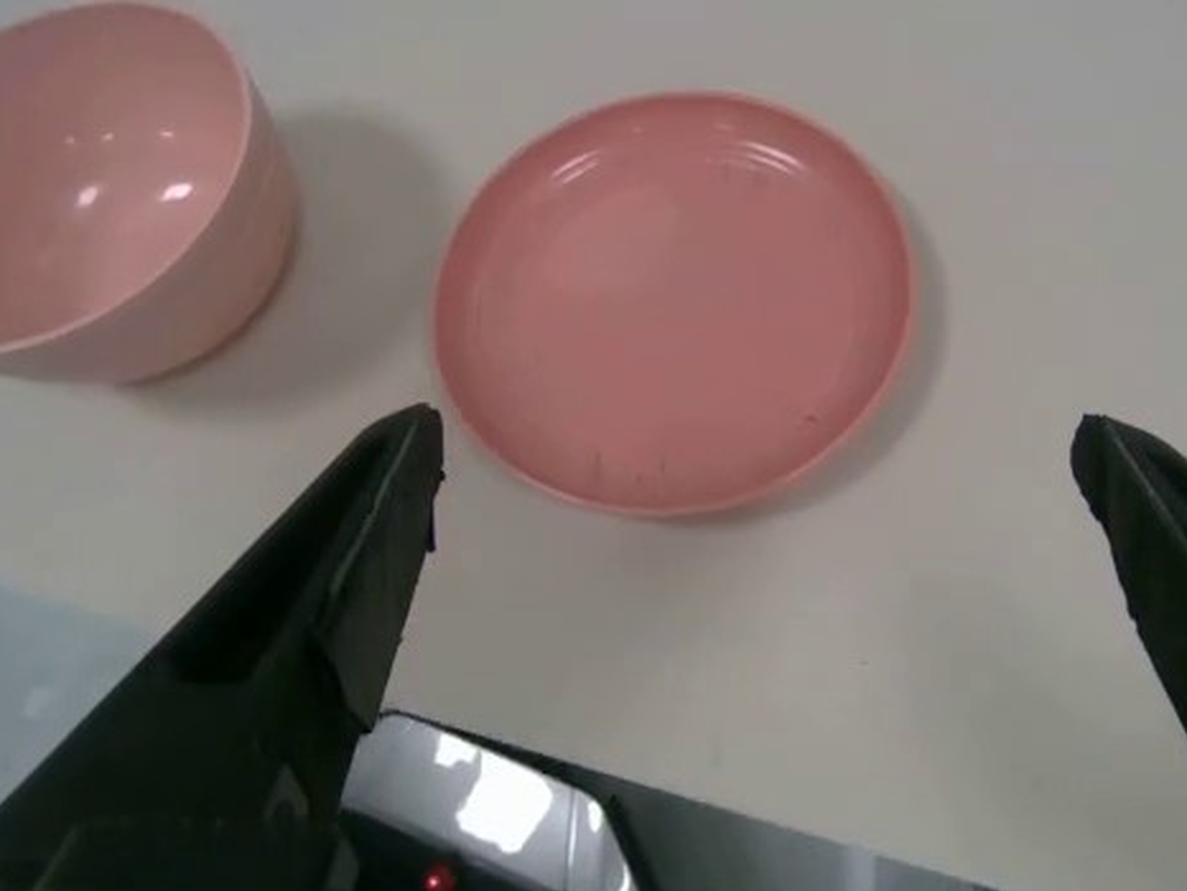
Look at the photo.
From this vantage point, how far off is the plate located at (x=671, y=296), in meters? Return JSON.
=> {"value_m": 0.32}
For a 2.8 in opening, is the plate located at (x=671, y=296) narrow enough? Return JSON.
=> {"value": false}
